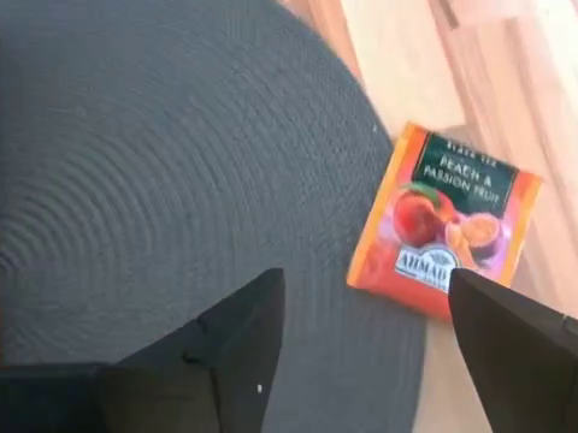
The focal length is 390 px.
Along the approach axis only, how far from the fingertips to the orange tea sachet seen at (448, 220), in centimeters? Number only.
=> 5.6
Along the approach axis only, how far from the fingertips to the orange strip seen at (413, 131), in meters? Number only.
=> 0.079
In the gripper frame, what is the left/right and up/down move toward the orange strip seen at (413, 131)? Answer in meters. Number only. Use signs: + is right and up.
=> 0.025, 0.031
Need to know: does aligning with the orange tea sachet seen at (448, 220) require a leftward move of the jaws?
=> nope
